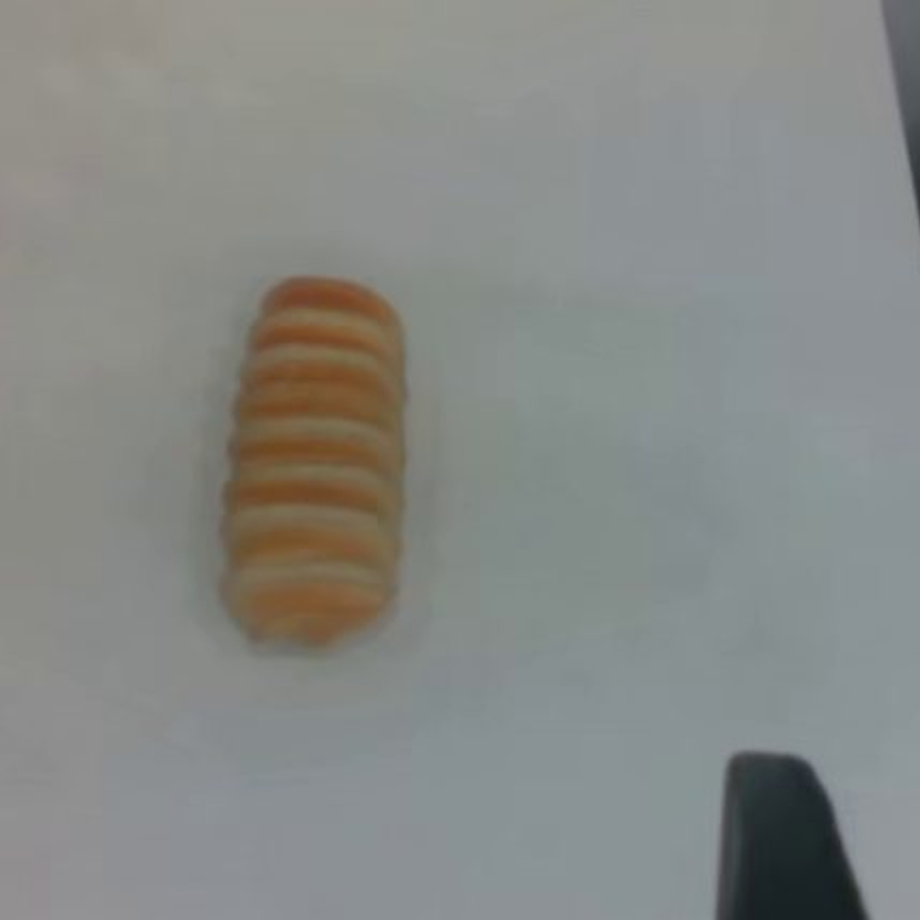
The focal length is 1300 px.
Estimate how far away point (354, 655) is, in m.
0.473
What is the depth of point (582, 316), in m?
0.554
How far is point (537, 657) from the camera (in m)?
0.486
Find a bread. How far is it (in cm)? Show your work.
Pixel: (312, 492)
Opposite edges: (313, 279), (313, 644)
Size in pixels = 644 - 279 = 365 px
True size ≈ 13.9 cm
Depth = focal length * true size / size in pixels = 1300 * 13.9 / 365 = 49.5 cm
